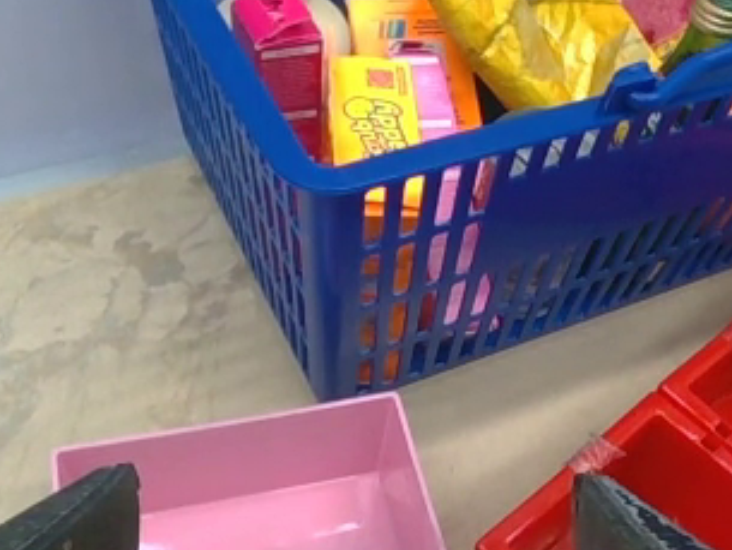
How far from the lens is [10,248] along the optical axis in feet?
1.81

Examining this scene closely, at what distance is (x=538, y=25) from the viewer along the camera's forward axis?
540 millimetres

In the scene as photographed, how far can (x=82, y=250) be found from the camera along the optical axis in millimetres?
553

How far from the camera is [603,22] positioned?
564mm

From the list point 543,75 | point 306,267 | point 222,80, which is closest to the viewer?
point 222,80

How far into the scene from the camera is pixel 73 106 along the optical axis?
0.59 meters

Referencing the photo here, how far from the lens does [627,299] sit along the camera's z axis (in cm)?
53.6

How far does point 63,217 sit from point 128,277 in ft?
0.21

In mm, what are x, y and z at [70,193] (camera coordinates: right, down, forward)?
(-180, -49, 582)

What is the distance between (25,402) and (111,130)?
7.82 inches

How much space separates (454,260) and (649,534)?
0.31 metres

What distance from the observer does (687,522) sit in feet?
1.41

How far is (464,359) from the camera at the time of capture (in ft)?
1.67

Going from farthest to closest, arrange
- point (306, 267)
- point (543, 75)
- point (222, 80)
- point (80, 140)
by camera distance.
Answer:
point (80, 140), point (543, 75), point (306, 267), point (222, 80)

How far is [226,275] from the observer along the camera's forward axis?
54.7 cm

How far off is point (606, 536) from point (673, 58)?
37.8 cm

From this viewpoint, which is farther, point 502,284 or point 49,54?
point 49,54

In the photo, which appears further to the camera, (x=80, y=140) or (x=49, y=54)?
(x=80, y=140)

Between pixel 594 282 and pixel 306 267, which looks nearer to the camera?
pixel 306 267

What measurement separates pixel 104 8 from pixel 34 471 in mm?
265

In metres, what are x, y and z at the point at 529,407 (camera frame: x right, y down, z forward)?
(0.089, 0.072, 0.502)

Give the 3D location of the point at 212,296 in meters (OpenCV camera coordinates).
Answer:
(-0.087, 0.013, 0.536)

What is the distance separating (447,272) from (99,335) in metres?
0.21
